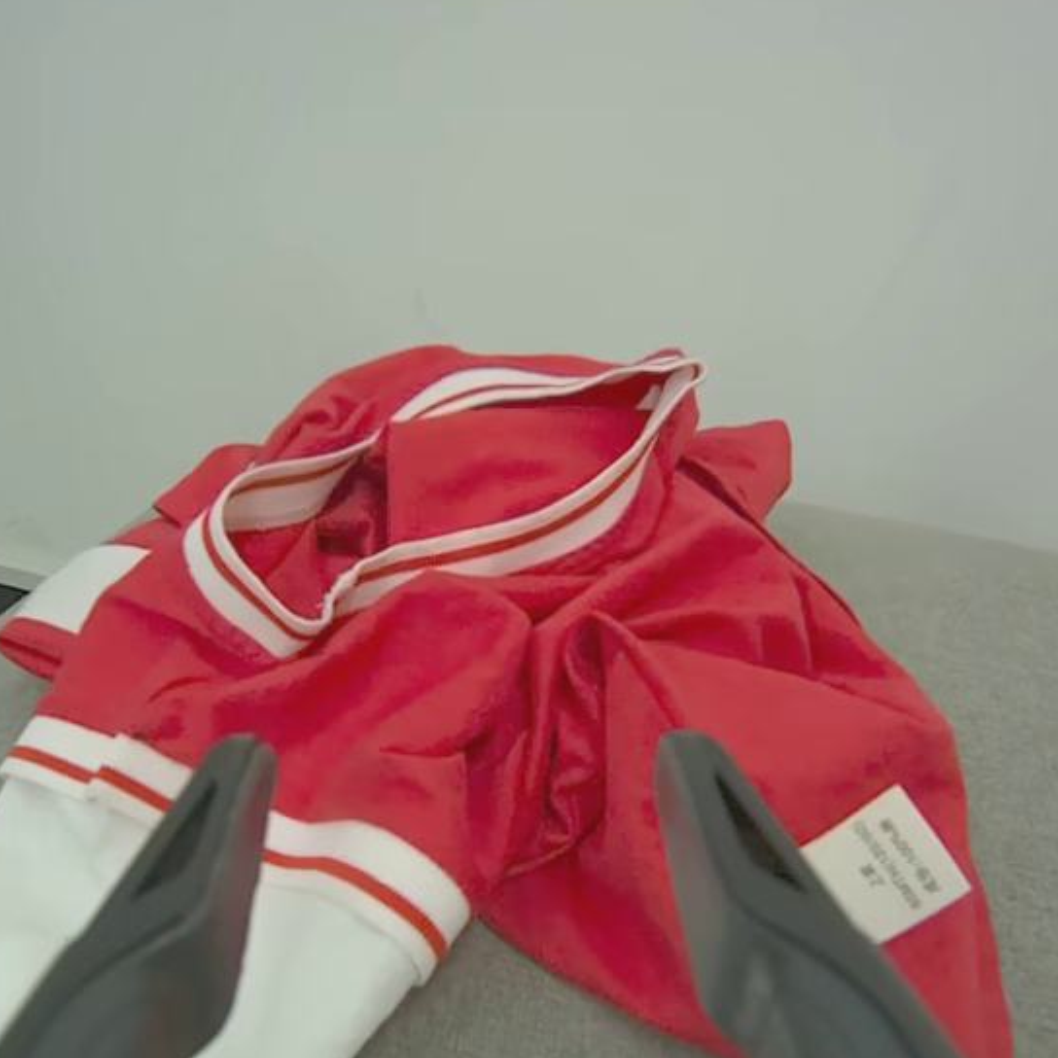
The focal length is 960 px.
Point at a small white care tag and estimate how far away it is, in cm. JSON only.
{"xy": [878, 856], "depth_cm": 19.4}
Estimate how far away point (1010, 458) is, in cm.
59.7
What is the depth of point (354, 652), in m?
0.23
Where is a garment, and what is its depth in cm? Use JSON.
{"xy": [454, 590], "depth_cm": 23.8}
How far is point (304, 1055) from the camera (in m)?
0.18
